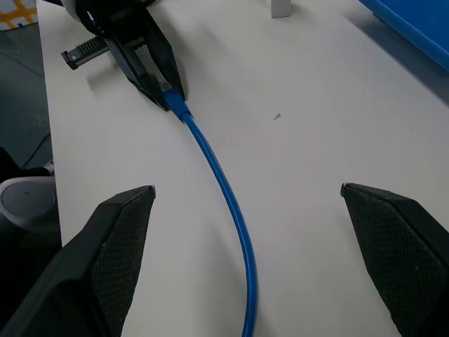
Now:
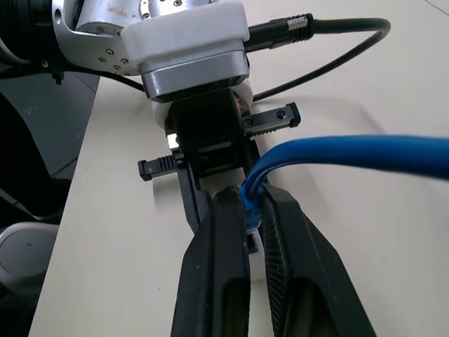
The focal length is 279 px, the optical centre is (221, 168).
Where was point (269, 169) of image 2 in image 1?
on the gripper
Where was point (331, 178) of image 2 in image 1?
[233, 43]
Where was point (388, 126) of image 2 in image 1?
out of view
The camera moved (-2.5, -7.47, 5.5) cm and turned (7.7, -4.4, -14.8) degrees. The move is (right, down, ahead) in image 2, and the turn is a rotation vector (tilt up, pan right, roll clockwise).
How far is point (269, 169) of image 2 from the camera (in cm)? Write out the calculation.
Match in image 1: it moves with the camera, so can't triangulate
Estimated depth ≈ 7.1 cm
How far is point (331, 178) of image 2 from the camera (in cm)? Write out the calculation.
Match in image 1: (233, 43)
Lens distortion: small
Corrected for the turn = (233, 43) rotated by (-7.7, 4.4, 14.8) degrees = (279, 94)
Parallax in y = 94 - 178 = -84 px
Pixels from centre = 94 - 168 = -74 px
Depth = (focal length × move down - pixels from centre × move ahead) / parallax = (279 × (-7.47) - (-74) × 5.5) / (-84) = (-2084.13 - (-407)) / (-84) = -1677.13 / (-84) = 20.0 cm
